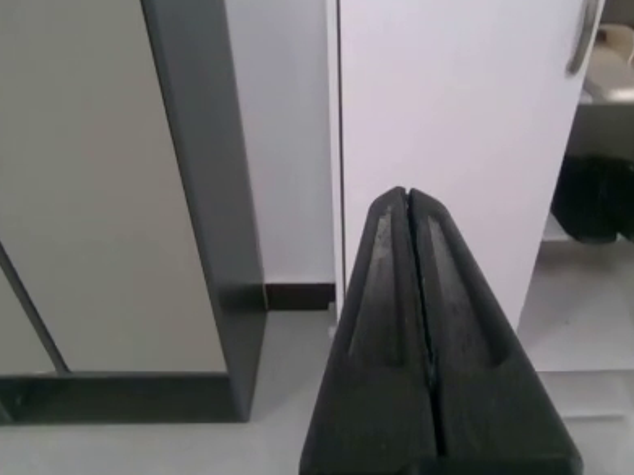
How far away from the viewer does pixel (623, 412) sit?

It's roughly 79.9 cm from the lens.

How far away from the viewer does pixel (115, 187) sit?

It's roughly 58.1 cm from the lens.

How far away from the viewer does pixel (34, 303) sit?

It's roughly 70.9 cm from the lens.

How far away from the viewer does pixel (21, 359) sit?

It's roughly 78.1 cm from the lens.

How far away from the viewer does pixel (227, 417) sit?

It's roughly 86.8 cm from the lens.

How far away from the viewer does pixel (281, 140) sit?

It's roughly 82.9 cm from the lens.

